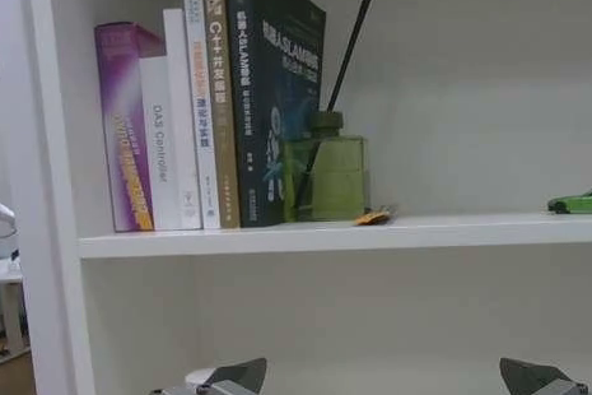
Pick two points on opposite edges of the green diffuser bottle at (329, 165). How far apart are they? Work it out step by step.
Real size ≈ 8.8 cm
Endpoints: (284, 167), (365, 164)
Size in pixels = √((365 − 284)² + (167 − 164)²) = 81 px
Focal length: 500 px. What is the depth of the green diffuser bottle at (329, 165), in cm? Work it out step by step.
Depth = focal length × real size / size in pixels = 500 × 8.8 / 81 = 54.3 cm
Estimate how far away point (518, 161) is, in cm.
63.5
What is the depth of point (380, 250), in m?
0.664
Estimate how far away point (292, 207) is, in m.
0.545
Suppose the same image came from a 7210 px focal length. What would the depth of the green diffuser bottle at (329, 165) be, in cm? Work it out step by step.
Depth = focal length × real size / size in pixels = 7210 × 8.8 / 81 = 783.3 cm
